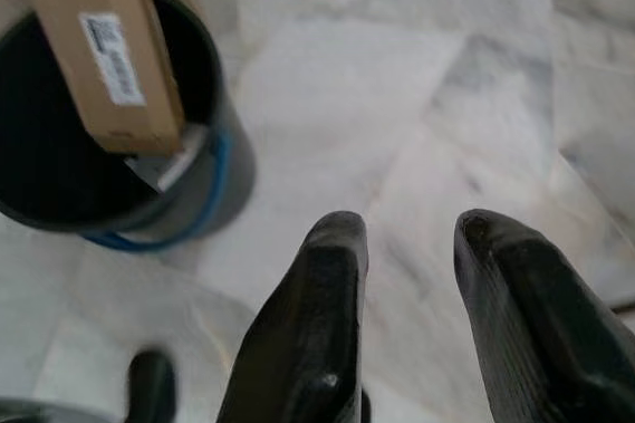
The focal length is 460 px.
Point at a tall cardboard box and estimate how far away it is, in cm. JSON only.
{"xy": [92, 2], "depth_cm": 44.6}
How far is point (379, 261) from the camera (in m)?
0.717
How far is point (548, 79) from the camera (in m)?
0.776
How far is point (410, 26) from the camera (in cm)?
78.9
